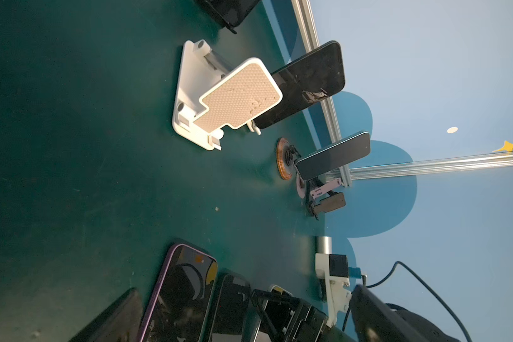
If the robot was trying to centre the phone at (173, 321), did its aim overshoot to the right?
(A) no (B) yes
(B) yes
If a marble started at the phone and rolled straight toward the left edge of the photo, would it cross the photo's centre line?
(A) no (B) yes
(A) no
